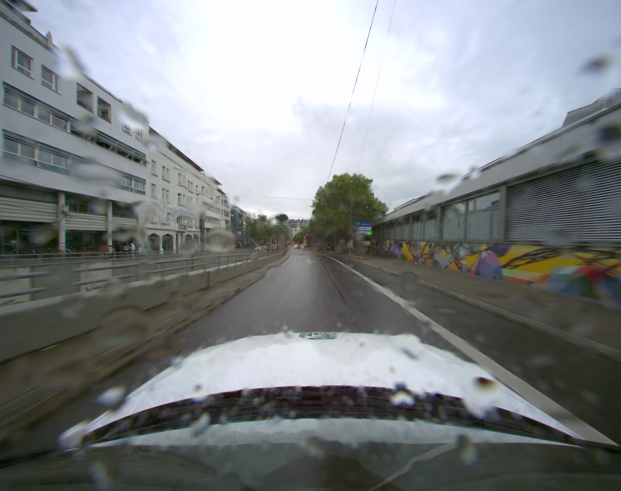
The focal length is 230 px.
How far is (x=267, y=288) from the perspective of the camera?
27.7ft

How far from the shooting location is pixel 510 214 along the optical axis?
390 inches

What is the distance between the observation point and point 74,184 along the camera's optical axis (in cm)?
2165

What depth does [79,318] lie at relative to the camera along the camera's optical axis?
3588mm

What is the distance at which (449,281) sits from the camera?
9145 mm

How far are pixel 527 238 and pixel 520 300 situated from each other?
4.42 m

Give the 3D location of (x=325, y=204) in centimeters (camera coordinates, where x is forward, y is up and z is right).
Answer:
(3687, 622, 168)

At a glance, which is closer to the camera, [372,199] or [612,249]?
[612,249]

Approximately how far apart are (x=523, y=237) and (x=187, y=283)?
1215 cm

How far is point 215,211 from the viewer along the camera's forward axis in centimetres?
6372

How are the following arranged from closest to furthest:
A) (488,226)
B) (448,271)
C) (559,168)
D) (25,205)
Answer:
(559,168) < (488,226) < (448,271) < (25,205)

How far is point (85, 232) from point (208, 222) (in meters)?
33.0

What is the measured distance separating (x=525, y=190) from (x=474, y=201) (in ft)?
11.5

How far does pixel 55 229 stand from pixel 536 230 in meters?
35.3

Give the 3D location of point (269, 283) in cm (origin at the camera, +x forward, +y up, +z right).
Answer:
(947, -158, -187)

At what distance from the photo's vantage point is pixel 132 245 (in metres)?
26.8

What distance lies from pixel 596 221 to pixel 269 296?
9.65 meters

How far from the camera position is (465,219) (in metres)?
13.3

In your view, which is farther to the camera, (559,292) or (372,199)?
(372,199)

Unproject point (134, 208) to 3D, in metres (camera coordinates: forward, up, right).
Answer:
(30.59, 4.64, -23.82)

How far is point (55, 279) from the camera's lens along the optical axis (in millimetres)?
10767

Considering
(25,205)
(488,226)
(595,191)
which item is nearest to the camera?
(595,191)

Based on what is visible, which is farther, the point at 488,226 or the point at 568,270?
the point at 488,226
